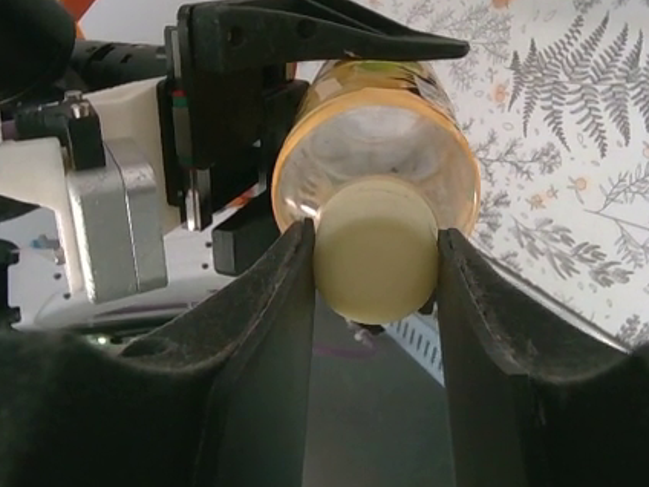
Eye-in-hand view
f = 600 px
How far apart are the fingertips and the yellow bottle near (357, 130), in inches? approx. 1.3 inches
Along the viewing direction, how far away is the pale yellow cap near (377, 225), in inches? approx. 5.2 inches
